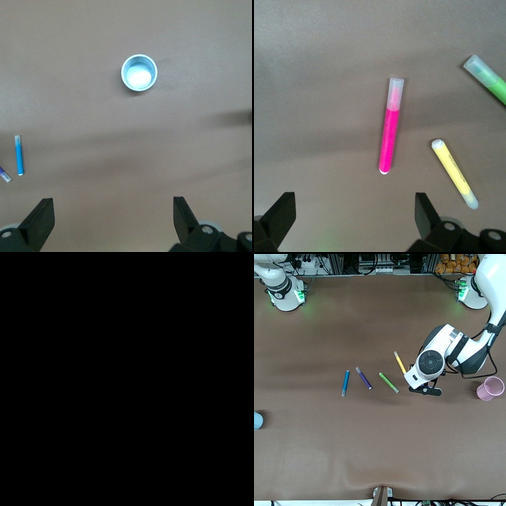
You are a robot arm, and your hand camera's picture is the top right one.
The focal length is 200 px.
For the pink marker located at (389, 126), the width is 16 millimeters.
